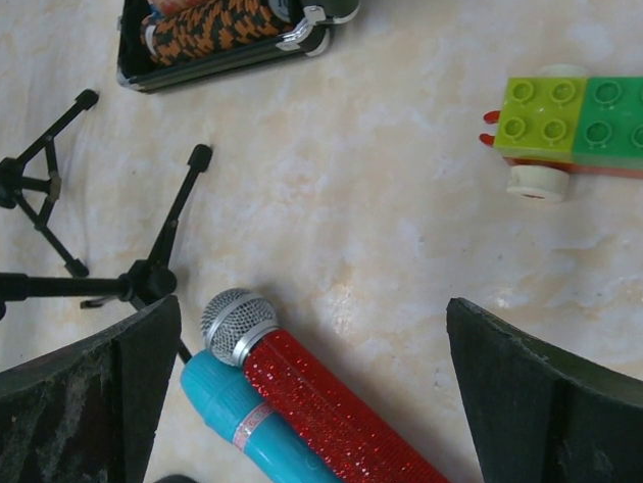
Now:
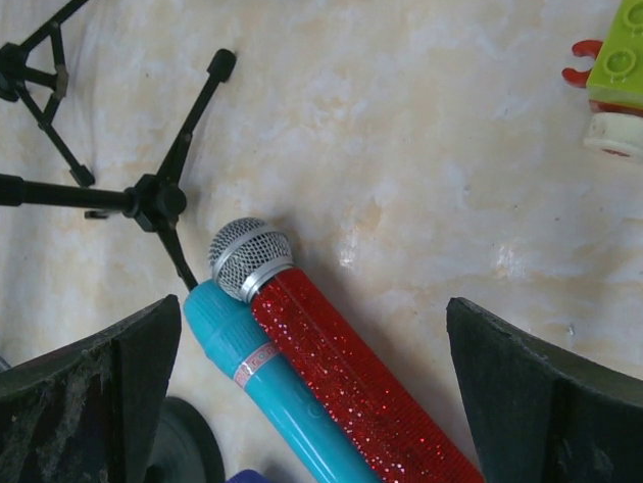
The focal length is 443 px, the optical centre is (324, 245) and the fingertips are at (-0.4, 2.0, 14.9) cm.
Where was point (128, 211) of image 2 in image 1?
[123, 296]
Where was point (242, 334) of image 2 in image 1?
[237, 397]
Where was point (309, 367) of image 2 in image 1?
[301, 418]
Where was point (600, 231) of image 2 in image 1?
[535, 262]
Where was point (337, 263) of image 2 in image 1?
[318, 321]
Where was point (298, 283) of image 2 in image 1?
[284, 342]
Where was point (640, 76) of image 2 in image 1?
[531, 136]
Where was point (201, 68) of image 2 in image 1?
[182, 162]
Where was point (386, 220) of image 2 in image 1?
[357, 276]
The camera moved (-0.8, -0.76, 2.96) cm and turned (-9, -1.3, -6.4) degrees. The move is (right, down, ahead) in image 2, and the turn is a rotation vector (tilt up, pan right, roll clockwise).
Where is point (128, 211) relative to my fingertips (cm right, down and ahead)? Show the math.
Same point in image 1: (123, 296)
Lens distortion: small
Without the rotation = (123, 296) rotated by (9, 1.3, 6.4) degrees = (135, 204)
Disparity in x = 135 - 128 = 7 px, too small to triangulate
Depth by eye ≈ 31.4 cm
Right of the camera = (x - centre x) · depth / focal length = (128 - 324) · 31.4 / 443 = -13.9 cm
Down from the camera = (y - centre y) · depth / focal length = (211 - 245) · 31.4 / 443 = -2.4 cm
From the fingertips = (right, down, depth) - fingertips = (-13.9, -2.4, 31.4) - (-0.4, 2.0, 14.9) = (-13.5, -4.4, 16.5) cm
Between the fingers? no
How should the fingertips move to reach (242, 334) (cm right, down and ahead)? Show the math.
Same point in image 1: (237, 397)
Lens distortion: small
Without the rotation = (237, 397) rotated by (9, 1.3, 6.4) degrees = (239, 313)
Disparity in y = 313 - 334 = -21 px
Pixels from centre = 313 - 245 = 68 px
Depth = (focal length · move down - pixels from centre · move ahead) / disparity = (443 · (-0.76) - 68 · 2.96) / (-21) = (-336.68 - 201.28) / (-21) = -537.96 / (-21) = 25.6 cm
Right of the camera = (x - centre x) · depth / focal length = (242 - 324) · 25.6 / 443 = -4.7 cm
Down from the camera = (y - centre y) · depth / focal length = (334 - 245) · 25.6 / 443 = 5.1 cm
From the fingertips = (right, down, depth) - fingertips = (-4.7, 5.1, 25.6) - (-0.4, 2.0, 14.9) = (-4.3, 3.1, 10.7) cm
Between the fingers? no
